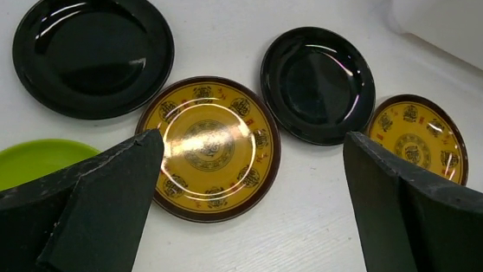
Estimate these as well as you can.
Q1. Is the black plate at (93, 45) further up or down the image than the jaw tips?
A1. up

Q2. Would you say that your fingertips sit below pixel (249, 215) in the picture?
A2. nope

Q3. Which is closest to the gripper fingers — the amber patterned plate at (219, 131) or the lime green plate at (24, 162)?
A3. the amber patterned plate

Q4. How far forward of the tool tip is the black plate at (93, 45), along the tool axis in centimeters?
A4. 18.6 cm

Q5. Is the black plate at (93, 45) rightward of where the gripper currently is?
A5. nope

